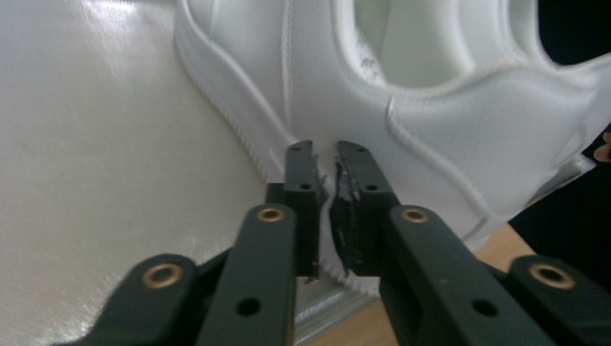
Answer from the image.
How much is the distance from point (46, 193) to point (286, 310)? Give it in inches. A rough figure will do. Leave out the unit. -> 14
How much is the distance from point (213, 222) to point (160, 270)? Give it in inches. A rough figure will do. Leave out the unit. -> 12
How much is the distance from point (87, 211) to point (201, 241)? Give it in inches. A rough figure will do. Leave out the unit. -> 4
